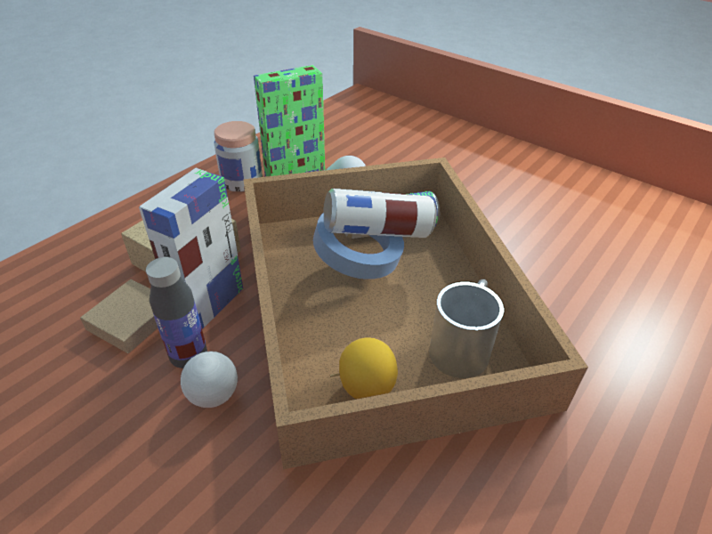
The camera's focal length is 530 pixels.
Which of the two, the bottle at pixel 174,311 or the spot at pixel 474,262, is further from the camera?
The spot at pixel 474,262 lies farther out.
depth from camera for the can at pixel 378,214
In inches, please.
About 25.2 inches.
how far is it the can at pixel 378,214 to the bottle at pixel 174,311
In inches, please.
Straight line: 10.1 inches.
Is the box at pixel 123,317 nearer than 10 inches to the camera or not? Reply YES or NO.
NO
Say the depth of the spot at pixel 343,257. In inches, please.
25.0 inches, roughly.
